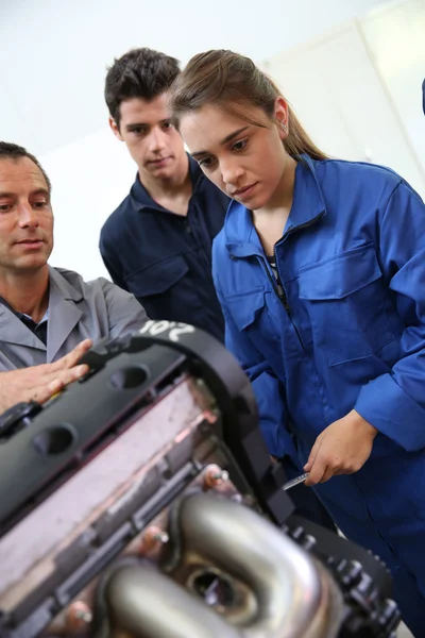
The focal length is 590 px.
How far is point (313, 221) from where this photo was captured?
107 cm

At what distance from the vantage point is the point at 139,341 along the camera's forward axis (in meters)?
0.67

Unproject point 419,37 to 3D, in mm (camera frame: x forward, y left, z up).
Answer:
(3098, -1093, 1486)

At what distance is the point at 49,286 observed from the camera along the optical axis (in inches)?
53.6

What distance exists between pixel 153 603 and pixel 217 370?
0.22m

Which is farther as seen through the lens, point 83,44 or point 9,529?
point 83,44

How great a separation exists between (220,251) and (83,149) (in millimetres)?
2455

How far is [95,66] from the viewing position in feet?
10.3

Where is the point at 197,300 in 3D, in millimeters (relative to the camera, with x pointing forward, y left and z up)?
(1795, 47, 57)

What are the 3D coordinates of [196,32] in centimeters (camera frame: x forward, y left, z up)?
(310, 9, 152)

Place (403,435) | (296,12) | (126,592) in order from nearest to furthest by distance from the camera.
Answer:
(126,592) < (403,435) < (296,12)

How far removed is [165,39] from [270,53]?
57 cm

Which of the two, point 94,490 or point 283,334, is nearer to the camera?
point 94,490

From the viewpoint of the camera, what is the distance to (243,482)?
66 centimetres

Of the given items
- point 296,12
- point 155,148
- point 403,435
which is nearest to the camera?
point 403,435

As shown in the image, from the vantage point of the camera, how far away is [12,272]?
1.33 m

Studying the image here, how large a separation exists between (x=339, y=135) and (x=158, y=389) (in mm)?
2948

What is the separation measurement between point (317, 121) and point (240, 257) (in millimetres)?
2349

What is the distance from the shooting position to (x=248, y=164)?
40.7 inches

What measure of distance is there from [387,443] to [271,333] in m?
0.30

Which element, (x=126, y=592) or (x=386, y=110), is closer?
(x=126, y=592)

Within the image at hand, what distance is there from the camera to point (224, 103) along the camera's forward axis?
103cm

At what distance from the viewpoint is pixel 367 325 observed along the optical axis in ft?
3.50
